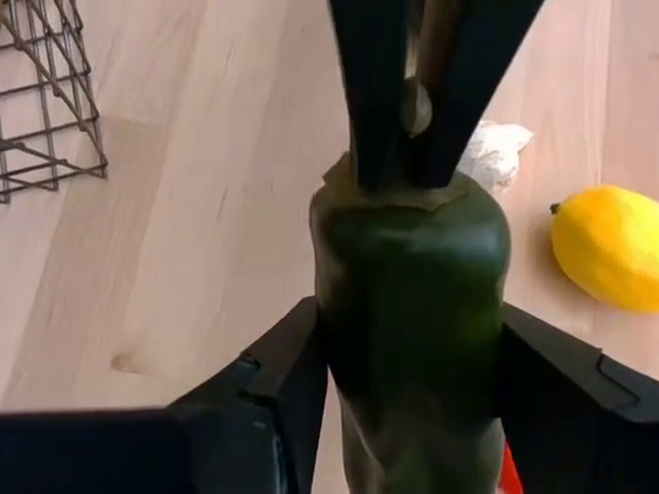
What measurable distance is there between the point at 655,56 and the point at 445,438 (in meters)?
0.275

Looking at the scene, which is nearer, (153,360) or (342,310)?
(342,310)

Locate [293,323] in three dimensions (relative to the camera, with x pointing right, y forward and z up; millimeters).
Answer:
(-7, 92, -16)

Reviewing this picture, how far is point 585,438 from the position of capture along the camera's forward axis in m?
0.061

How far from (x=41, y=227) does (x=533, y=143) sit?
0.266 metres

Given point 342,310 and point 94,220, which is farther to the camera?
point 94,220

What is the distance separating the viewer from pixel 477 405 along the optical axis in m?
0.089

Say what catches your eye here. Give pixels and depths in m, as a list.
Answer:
- dark green cucumber (408, 268): 0.075 m

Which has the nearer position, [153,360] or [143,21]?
[153,360]

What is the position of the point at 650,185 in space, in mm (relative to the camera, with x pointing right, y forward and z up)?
(176, 232, 34)

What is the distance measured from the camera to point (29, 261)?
0.236 meters

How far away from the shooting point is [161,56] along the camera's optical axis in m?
0.258

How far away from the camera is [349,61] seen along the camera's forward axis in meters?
0.061

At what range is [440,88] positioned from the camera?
0.062 meters

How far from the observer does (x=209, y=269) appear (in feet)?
0.761

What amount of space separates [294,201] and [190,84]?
0.091m

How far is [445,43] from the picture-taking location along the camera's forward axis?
5.9 cm

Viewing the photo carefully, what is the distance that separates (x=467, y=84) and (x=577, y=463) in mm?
57
